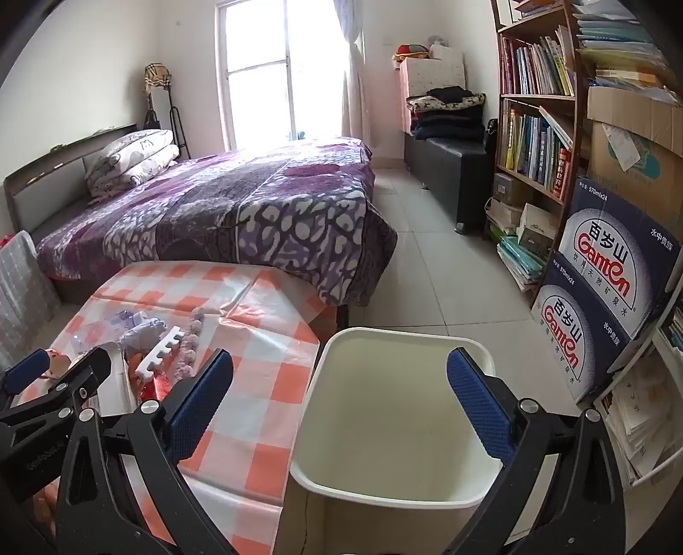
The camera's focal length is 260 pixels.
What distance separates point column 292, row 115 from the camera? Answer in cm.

219.9

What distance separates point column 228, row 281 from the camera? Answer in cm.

47.9

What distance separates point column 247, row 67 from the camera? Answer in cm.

187.6

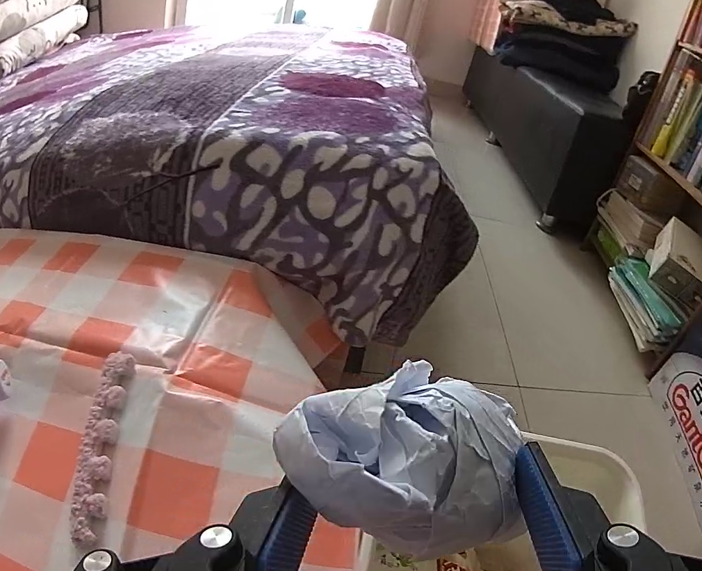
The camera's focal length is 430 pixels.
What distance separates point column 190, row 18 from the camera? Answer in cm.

213.8

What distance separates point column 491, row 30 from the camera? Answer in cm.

164.8

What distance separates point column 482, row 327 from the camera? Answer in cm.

80.4

